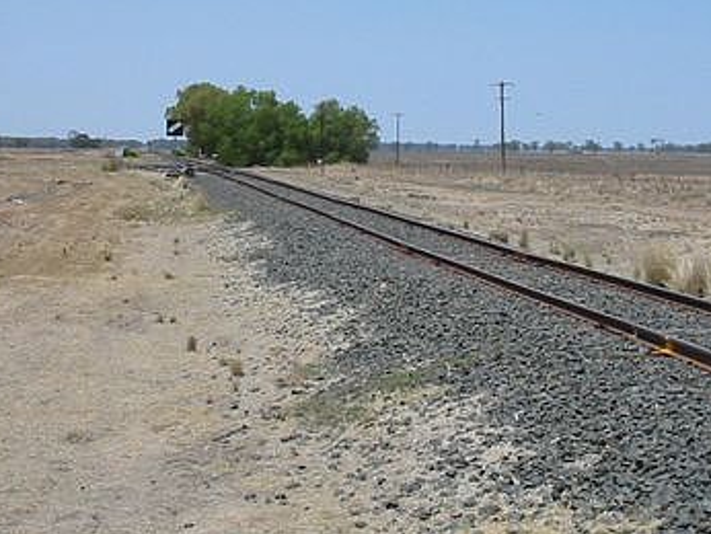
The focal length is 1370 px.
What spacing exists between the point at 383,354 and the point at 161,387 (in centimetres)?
288

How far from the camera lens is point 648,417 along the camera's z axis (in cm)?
975

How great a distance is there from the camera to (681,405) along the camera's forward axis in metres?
10.1

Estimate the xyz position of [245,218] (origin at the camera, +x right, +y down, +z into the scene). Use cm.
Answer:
(-326, -143, 4061)

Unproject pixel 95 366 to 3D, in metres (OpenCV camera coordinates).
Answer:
(-3.34, 1.28, 17.56)

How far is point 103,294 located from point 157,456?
42.4 feet

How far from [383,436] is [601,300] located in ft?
24.0

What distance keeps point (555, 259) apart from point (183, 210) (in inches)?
969

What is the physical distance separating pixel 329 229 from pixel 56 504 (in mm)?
22225

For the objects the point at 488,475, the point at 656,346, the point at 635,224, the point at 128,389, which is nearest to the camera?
the point at 488,475

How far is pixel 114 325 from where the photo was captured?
2115 centimetres

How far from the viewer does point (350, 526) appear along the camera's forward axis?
9092mm

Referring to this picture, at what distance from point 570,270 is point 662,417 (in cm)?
1309

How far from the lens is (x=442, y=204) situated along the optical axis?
55814mm

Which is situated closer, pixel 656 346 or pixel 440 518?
pixel 440 518

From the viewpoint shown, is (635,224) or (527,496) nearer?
(527,496)

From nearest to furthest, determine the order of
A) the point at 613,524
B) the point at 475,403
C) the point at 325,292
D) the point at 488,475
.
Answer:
the point at 613,524
the point at 488,475
the point at 475,403
the point at 325,292

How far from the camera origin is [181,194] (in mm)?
59966

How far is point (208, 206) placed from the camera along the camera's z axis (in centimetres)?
4931

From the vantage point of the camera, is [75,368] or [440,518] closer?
[440,518]

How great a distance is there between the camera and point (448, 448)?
10041 mm

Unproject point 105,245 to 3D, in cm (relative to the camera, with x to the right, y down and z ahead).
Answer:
(-640, -55, 3494)

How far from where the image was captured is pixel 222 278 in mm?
26168
